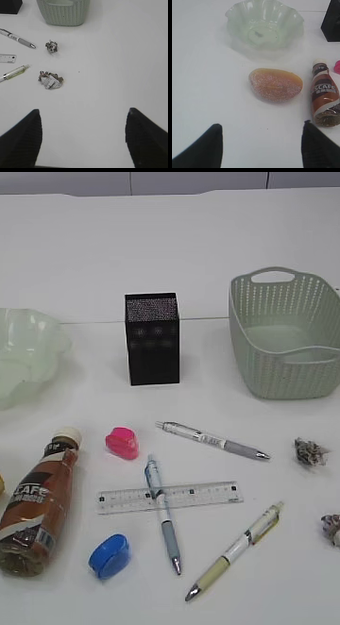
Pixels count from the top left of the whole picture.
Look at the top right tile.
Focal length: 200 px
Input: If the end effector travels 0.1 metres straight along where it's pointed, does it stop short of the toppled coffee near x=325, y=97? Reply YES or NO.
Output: YES
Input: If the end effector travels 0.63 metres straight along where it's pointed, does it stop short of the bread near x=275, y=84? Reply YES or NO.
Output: NO
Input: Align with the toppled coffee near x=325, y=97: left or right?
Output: Right
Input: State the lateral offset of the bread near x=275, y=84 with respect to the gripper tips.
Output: Right: 3.0 centimetres
